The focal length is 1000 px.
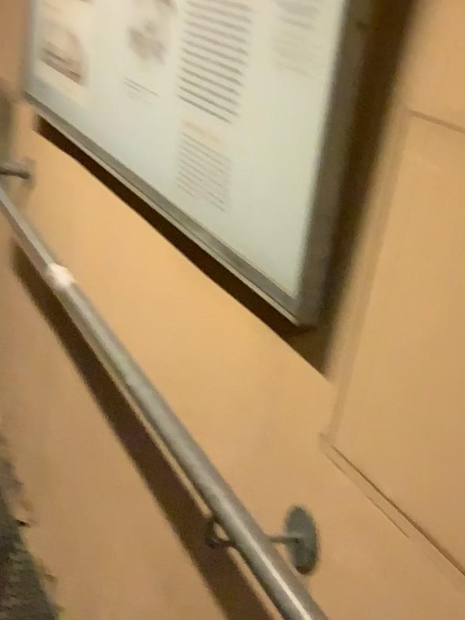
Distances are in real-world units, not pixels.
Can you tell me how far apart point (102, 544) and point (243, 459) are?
0.80 meters

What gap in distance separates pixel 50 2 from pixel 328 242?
1315mm

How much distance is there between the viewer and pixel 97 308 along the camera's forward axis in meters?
2.23

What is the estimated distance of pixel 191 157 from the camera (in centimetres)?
181

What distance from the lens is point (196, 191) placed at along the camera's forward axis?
176 centimetres

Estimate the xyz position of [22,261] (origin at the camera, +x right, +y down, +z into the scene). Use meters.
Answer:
(-0.60, -0.14, 2.86)

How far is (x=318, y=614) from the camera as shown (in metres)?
1.47

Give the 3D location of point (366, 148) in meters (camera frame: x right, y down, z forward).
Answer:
(0.20, -0.24, 1.45)

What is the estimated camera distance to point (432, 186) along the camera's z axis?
4.07ft

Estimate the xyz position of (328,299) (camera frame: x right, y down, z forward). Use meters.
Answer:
(0.15, -0.02, 1.53)

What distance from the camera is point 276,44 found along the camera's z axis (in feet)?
5.30

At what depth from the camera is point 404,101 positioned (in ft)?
4.19

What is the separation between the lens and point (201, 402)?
5.88 ft

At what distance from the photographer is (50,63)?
8.13ft
